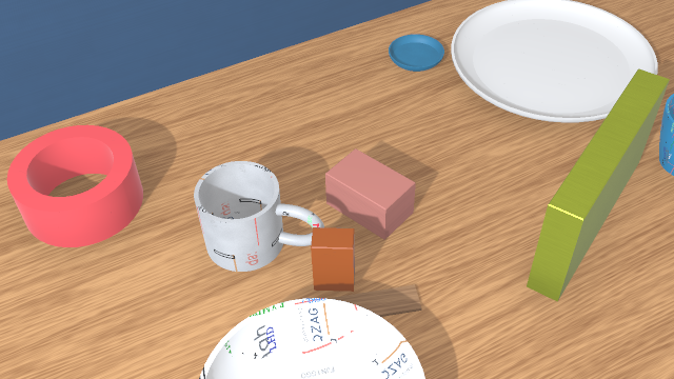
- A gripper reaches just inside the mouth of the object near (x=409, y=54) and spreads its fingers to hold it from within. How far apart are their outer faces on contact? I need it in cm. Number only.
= 5.9
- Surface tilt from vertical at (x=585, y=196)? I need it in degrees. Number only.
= 90
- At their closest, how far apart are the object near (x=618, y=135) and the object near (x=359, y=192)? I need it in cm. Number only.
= 12.1
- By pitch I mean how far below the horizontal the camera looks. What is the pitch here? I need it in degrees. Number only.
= 47
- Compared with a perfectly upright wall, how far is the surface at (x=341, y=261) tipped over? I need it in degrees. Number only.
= 0
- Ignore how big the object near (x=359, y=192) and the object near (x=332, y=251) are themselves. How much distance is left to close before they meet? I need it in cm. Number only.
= 4.3
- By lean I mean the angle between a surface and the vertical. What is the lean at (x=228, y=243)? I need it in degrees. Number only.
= 1
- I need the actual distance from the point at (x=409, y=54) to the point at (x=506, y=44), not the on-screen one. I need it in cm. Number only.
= 11.2
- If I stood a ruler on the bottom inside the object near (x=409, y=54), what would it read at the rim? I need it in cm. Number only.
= 0.8
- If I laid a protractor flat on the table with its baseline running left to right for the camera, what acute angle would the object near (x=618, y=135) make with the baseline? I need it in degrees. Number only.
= 56
